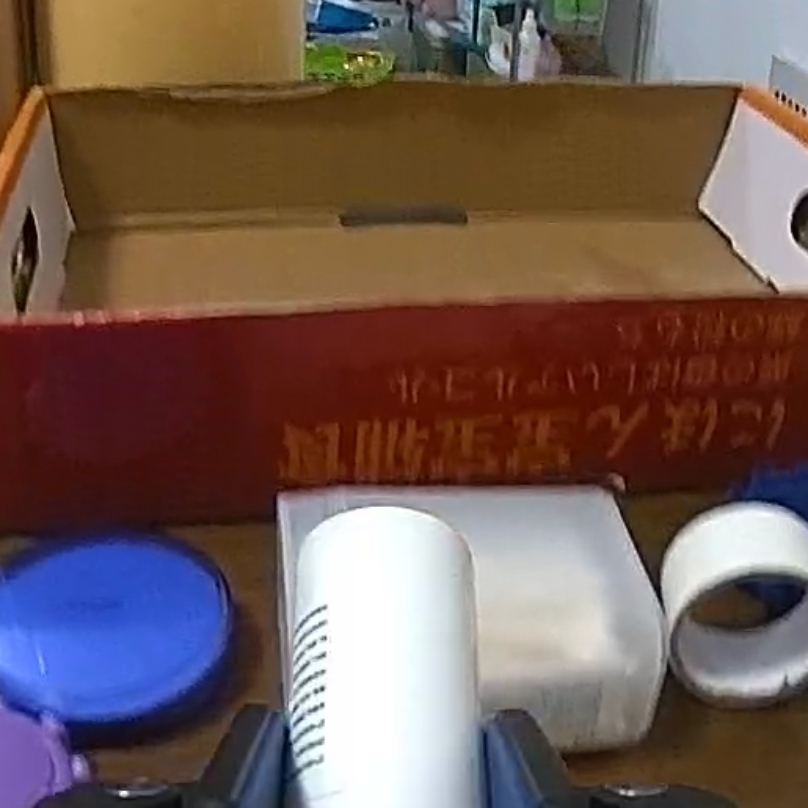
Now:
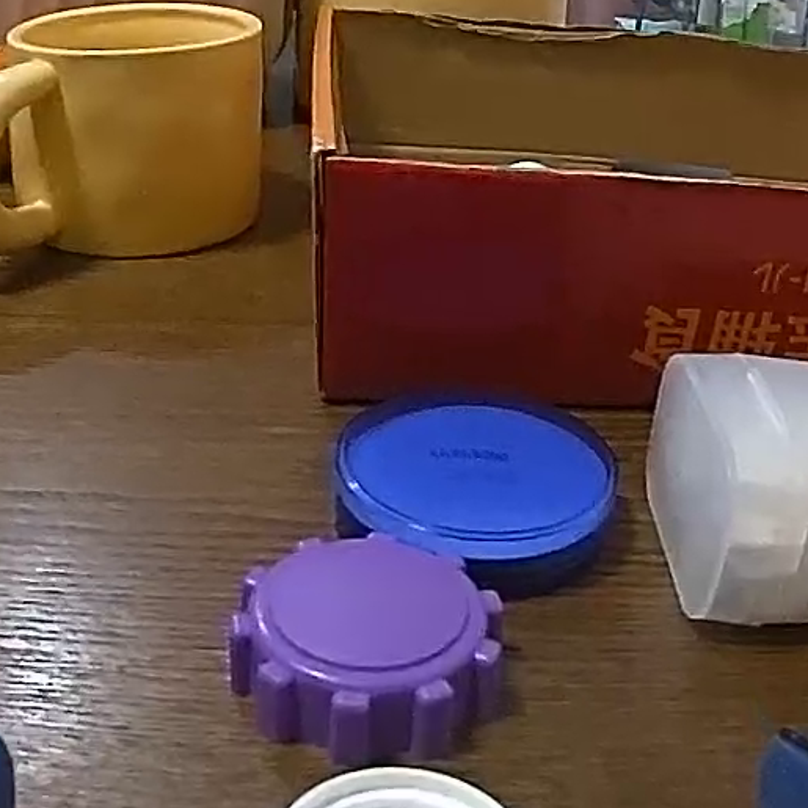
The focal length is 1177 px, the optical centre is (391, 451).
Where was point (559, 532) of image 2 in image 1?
[169, 683]
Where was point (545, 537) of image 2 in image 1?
[154, 689]
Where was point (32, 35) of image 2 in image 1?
out of view
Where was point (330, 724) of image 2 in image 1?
out of view
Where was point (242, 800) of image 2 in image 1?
out of view
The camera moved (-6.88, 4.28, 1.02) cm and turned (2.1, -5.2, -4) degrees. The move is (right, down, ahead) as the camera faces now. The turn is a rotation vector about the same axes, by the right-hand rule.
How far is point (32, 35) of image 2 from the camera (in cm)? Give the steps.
In image 1: out of view, so can't triangulate
Depth by eye ≈ 41.3 cm
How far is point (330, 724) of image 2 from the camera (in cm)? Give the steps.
In image 1: out of view, so can't triangulate
Depth by eye ≈ 20.9 cm
